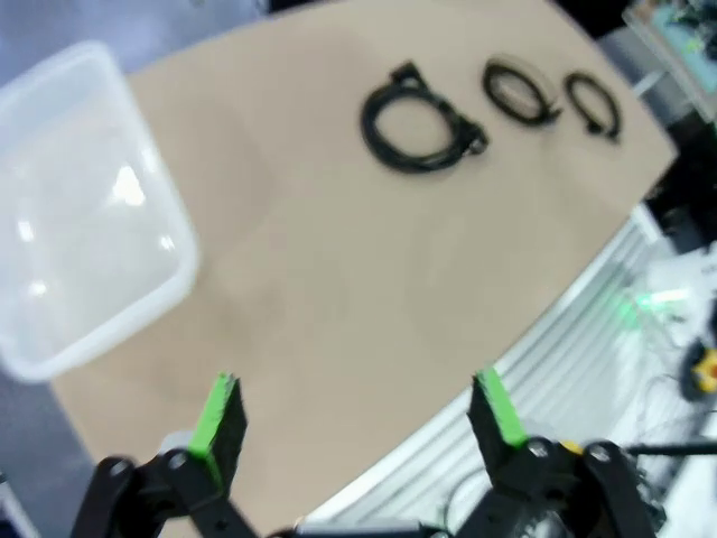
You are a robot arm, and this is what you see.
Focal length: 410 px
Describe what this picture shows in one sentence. A robot gripper's view looks down on a tan work surface with a translucent plastic container on one side and some coiled black cables on the other.
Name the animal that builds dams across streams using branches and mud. The beaver
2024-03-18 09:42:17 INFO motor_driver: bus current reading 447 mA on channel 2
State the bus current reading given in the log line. 447 mA
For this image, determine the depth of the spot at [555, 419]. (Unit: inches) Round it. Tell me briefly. The spot at [555, 419] sits 25 in from the camera.
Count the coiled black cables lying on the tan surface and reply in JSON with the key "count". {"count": 3}
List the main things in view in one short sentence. There are coiled black cables, a clear plastic container, a tan tabletop, a metal frame and black gripper fingers with green pads.
